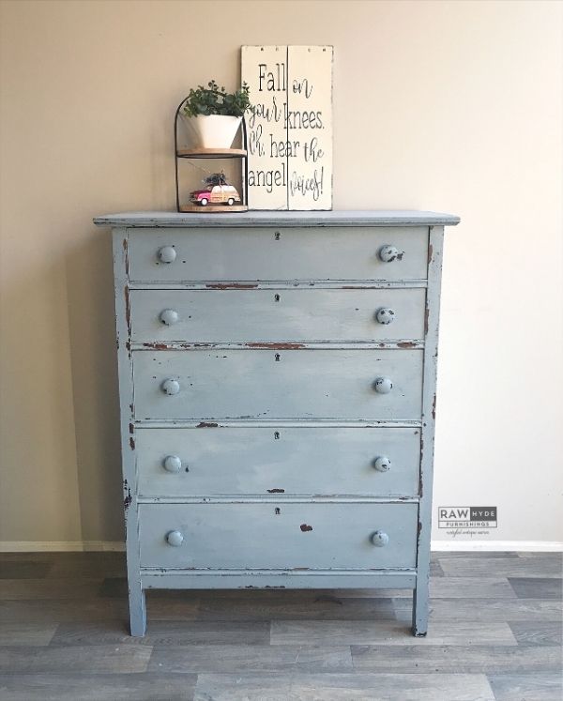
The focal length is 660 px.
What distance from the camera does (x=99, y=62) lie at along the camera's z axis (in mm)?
2344

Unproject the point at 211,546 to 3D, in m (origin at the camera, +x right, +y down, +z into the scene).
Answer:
(-0.22, 0.62, 2.11)

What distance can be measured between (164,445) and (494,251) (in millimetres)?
1390

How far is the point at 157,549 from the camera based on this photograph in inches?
83.2

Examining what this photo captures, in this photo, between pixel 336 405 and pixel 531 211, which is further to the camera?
pixel 531 211

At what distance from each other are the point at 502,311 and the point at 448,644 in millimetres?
1194

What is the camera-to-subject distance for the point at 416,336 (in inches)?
78.3

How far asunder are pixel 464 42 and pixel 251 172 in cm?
86

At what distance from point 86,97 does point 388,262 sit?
1.27 meters

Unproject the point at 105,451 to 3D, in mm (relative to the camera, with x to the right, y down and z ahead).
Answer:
(-693, 399, 2615)

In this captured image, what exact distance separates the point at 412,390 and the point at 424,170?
873mm

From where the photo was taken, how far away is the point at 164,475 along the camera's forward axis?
2.08 m

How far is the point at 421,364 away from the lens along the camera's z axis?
6.57 ft

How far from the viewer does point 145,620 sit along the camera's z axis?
219cm

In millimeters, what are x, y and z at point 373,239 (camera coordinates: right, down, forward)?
(270, -324, 1940)

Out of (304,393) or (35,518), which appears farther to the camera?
(35,518)

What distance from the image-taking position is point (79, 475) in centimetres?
264

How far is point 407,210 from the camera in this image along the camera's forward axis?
2.40 metres

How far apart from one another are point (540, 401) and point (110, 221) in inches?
68.4

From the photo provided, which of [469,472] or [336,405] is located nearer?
[336,405]

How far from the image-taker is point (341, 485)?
6.83ft
